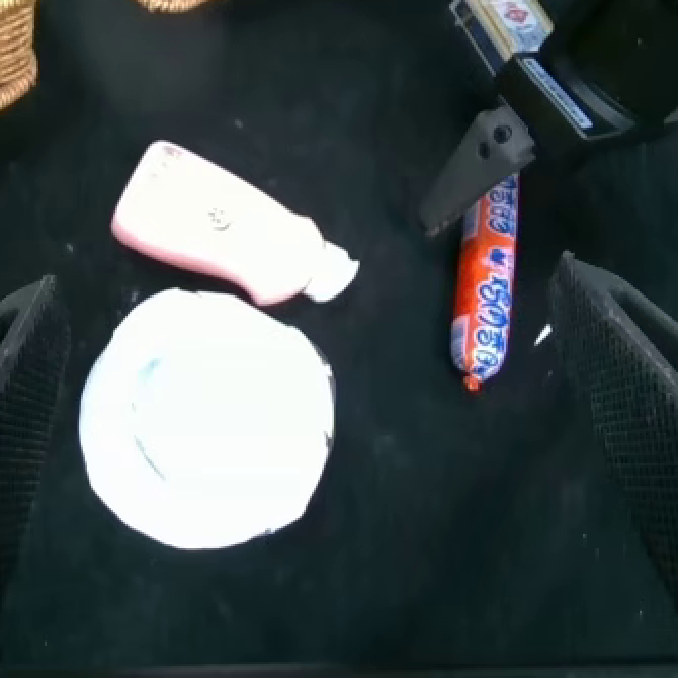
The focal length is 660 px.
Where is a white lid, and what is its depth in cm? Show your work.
Pixel: (336, 266)
Endpoints: (321, 301), (344, 249)
Apparent size = √((344 - 321)² + (301 - 249)²) = 57 px
Real size ≈ 2.8 cm
Depth = focal length · real size / apparent size = 660 · 2.8 / 57 = 32.4 cm
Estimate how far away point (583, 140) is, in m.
0.26
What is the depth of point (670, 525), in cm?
8.8
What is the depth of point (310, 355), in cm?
27.7
